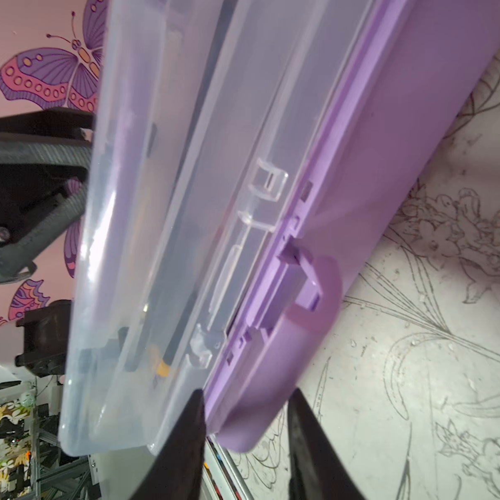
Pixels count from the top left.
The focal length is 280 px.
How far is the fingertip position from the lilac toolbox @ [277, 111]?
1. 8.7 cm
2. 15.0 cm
1
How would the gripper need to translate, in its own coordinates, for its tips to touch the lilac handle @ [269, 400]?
Right by 0.7 cm, up by 0.9 cm and back by 0.5 cm.
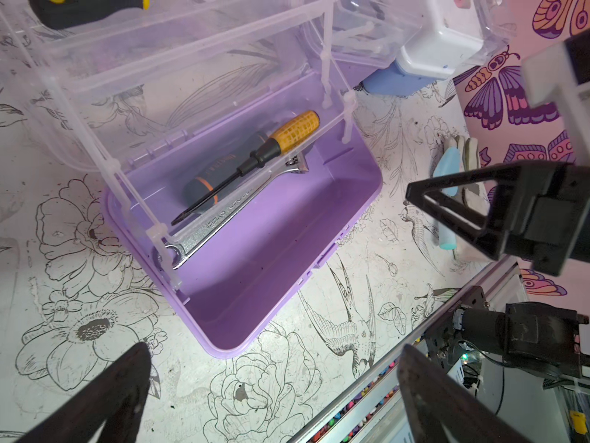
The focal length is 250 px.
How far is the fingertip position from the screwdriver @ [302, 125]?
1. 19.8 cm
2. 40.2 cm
1
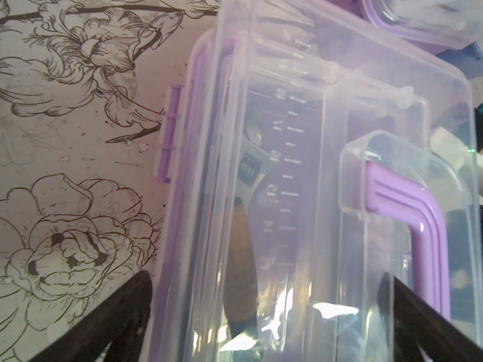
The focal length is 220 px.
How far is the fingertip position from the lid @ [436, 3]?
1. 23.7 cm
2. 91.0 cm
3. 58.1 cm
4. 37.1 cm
1
